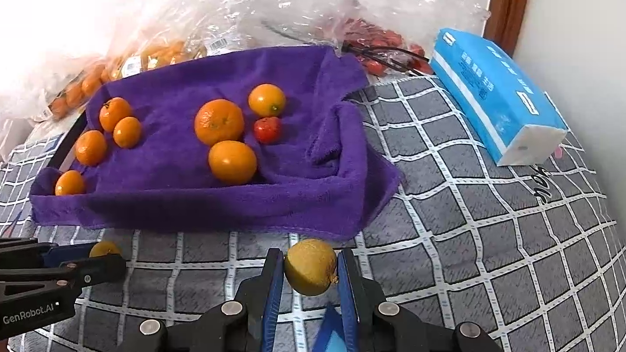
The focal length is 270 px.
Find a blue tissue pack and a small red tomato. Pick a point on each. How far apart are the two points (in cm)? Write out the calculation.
Blue tissue pack: pixel (520, 126), depth ~ 15.8 cm
Small red tomato: pixel (267, 128), depth ~ 21.3 cm
Difference across the image ~ 19.7 cm
Depth difference = 21.3 - 15.8 = 5.5 cm
Straight-line distance = sqrt(difference across the image**2 + depth difference**2) = sqrt(19.7**2 + 5.5**2) = 20.5 cm
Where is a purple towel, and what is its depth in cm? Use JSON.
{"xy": [321, 182], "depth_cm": 15.5}
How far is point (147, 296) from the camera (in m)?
0.150
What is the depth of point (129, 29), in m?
0.299
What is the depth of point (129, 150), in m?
0.235
